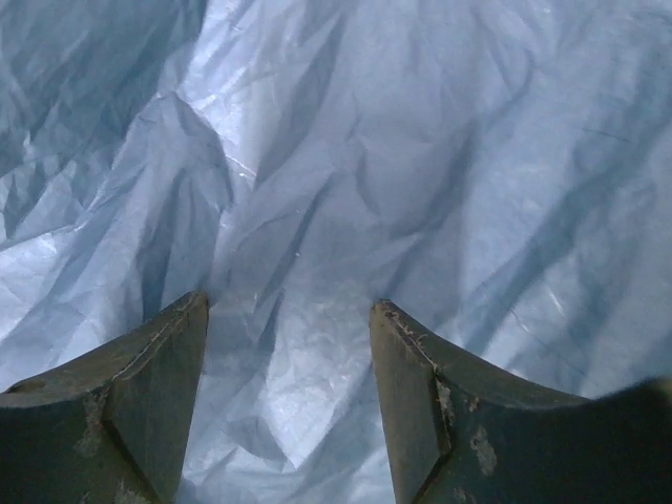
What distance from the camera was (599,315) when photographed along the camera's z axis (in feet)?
0.536

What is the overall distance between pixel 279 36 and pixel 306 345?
0.357 ft

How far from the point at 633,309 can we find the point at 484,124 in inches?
3.17

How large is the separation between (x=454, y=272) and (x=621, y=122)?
68 mm

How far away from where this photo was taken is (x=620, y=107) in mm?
145

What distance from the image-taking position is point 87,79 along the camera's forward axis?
157 millimetres

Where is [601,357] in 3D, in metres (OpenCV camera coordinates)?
(0.093, 0.037, 0.167)

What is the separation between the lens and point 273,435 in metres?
0.176

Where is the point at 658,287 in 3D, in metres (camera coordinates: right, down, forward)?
(0.106, 0.012, 0.158)

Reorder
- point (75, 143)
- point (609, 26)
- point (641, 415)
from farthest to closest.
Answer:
point (75, 143), point (609, 26), point (641, 415)

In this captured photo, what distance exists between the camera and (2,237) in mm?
168

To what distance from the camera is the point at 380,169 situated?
15.8 centimetres

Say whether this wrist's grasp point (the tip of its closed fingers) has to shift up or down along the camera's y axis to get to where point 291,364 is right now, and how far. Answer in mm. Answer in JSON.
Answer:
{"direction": "down", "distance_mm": 26}

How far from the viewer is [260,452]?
176 millimetres

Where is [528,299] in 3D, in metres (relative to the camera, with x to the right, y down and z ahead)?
(0.067, 0.017, 0.164)

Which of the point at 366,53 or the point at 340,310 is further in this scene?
the point at 340,310

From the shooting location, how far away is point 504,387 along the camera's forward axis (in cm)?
7.7

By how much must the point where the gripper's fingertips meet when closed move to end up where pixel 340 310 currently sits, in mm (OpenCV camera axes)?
(18, 4, 20)

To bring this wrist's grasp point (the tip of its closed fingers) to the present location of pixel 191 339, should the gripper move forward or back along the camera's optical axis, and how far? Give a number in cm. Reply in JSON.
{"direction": "back", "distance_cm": 2.4}

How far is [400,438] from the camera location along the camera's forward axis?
106mm

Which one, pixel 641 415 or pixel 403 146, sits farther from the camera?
pixel 403 146

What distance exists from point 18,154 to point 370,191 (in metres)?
0.134

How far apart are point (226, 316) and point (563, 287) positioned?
0.389ft

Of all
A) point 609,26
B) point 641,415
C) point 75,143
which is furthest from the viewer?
point 75,143

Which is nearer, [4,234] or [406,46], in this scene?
[406,46]

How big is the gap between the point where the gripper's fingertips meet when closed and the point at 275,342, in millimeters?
28

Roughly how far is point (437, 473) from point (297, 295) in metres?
0.095
